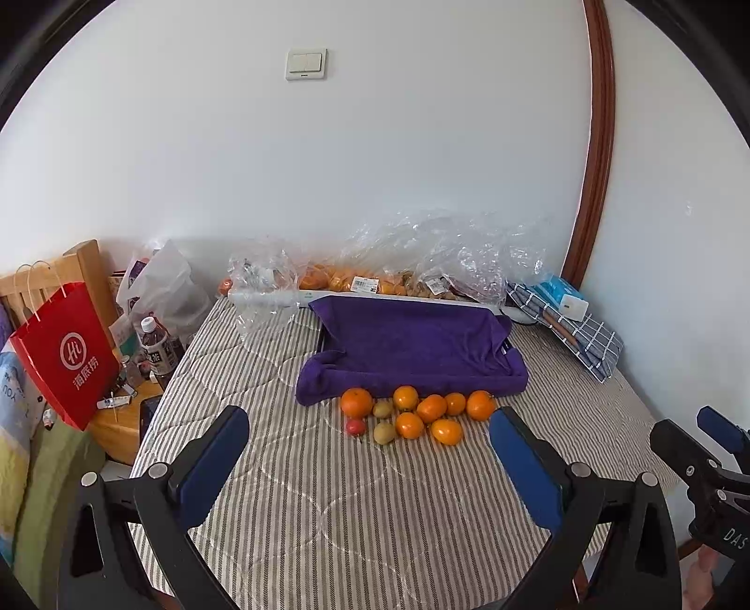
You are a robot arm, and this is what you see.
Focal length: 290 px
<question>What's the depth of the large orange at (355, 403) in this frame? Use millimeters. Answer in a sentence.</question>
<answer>In camera coordinates, the large orange at (355, 403) has a depth of 353 mm.</answer>
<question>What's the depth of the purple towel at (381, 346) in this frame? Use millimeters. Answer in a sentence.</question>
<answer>In camera coordinates, the purple towel at (381, 346) has a depth of 485 mm.</answer>
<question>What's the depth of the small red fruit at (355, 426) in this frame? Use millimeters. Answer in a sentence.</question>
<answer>In camera coordinates, the small red fruit at (355, 426) has a depth of 337 mm.</answer>
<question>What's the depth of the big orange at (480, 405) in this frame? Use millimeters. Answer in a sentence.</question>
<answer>In camera coordinates, the big orange at (480, 405) has a depth of 359 mm.</answer>
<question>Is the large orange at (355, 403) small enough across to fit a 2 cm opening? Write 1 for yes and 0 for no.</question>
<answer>0</answer>
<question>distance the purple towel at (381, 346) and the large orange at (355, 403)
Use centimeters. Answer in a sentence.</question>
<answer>The distance from the purple towel at (381, 346) to the large orange at (355, 403) is 15.0 cm.</answer>
